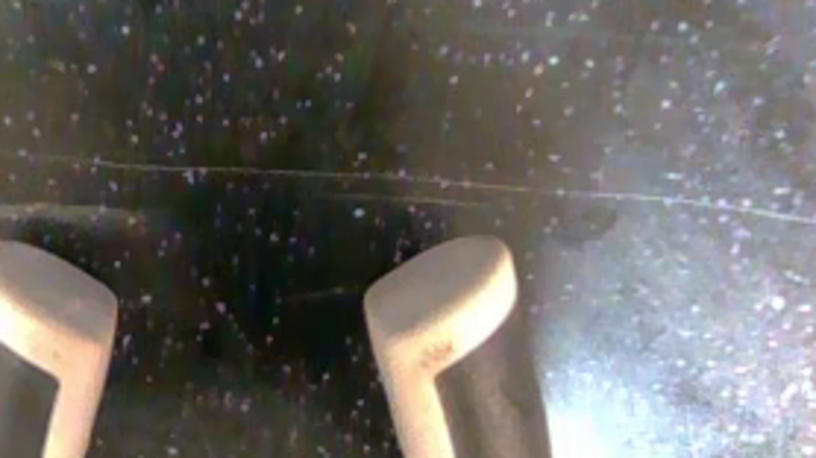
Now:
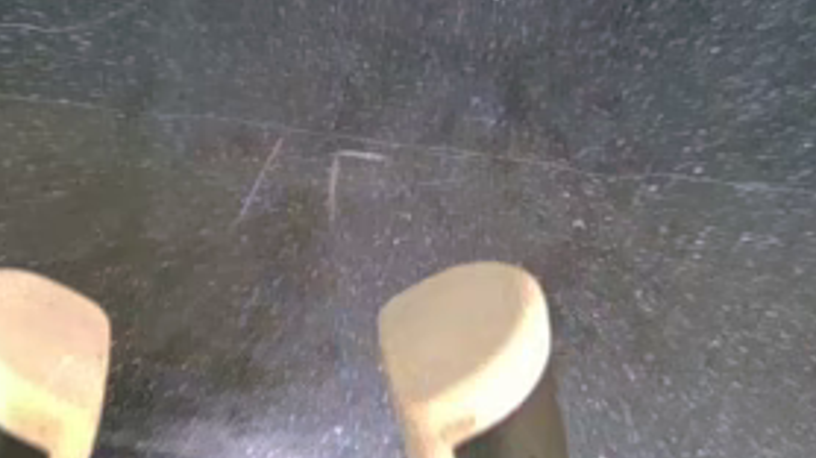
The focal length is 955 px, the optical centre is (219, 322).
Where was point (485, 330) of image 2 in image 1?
moved
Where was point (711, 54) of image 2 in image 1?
out of view
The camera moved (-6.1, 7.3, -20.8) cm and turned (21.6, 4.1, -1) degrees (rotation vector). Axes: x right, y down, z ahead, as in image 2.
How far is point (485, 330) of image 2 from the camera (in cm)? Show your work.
Same point in image 1: it moved, so can't triangulate
Depth by eye ≈ 7.7 cm
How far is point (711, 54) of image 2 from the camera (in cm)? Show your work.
Same point in image 1: out of view, so can't triangulate
Depth by eye ≈ 30.6 cm
